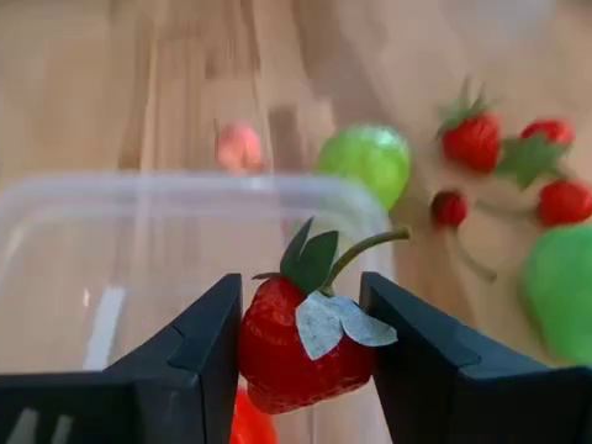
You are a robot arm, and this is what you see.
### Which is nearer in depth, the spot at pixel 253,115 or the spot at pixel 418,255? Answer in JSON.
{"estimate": "spot at pixel 418,255"}

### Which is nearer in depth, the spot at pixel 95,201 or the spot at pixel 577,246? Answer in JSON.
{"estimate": "spot at pixel 577,246"}

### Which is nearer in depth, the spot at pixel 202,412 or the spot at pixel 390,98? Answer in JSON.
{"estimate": "spot at pixel 202,412"}

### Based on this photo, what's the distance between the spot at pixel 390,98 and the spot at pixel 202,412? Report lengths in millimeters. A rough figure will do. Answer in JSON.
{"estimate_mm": 273}

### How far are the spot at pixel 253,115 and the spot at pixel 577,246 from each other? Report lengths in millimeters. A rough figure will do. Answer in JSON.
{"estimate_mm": 205}

